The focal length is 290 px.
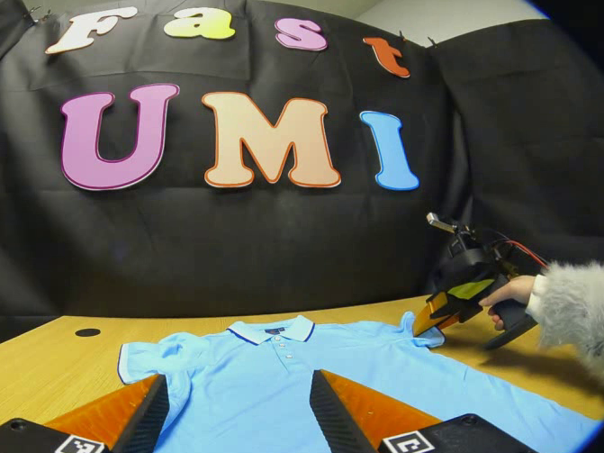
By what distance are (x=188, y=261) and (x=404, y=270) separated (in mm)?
561

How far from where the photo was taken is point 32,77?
47.8 cm

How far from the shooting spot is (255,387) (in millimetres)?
268

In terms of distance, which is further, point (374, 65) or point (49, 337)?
point (374, 65)

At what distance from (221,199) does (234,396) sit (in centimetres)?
48.0

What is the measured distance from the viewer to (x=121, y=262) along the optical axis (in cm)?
53.4

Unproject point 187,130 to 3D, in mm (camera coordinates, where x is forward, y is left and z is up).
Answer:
(616, 257, 270)

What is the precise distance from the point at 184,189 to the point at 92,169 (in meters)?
0.24

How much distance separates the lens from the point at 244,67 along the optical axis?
68.9cm

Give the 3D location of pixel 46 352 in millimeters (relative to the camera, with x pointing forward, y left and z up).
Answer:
(271, 386, -216)

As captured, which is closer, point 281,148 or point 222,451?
point 222,451

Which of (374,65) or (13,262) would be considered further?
(374,65)

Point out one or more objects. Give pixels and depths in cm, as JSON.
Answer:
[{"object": "light blue polo shirt", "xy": [274, 412], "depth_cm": 21.6}, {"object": "wooden table", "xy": [22, 376], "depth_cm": 17.7}]

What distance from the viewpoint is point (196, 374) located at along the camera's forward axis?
28.9 cm

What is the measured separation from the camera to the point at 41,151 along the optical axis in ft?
1.60

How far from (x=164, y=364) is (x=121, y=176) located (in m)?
0.47

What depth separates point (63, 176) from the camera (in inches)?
19.85

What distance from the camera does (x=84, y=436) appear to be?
5.0 centimetres
